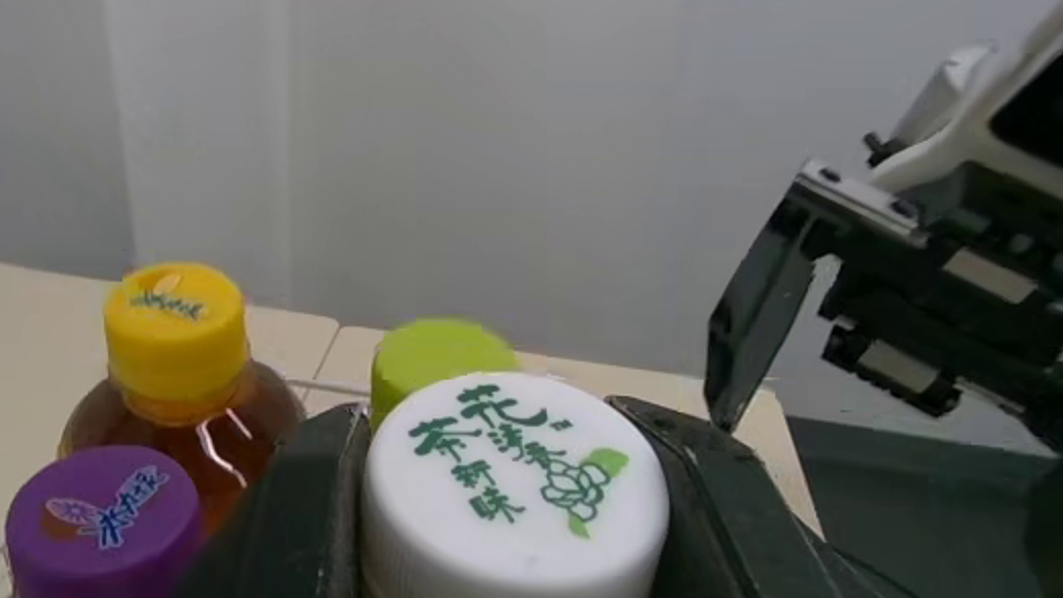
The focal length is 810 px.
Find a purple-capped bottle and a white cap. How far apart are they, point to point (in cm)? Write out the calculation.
Purple-capped bottle: at (105, 525), depth ≈ 12.5 cm
White cap: at (513, 501), depth ≈ 7.7 cm
Gap in the image plane ≈ 6.0 cm
Depth gap = 12.5 - 7.7 = 4.8 cm
Straight-line distance = √(gap in the image plane² + depth gap²) = √(6.0² + 4.8²) = 7.7 cm
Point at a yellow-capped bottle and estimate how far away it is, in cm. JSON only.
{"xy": [182, 392], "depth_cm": 16.6}
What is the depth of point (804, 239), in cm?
19.2
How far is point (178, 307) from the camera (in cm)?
16.6
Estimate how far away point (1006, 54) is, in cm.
17.6
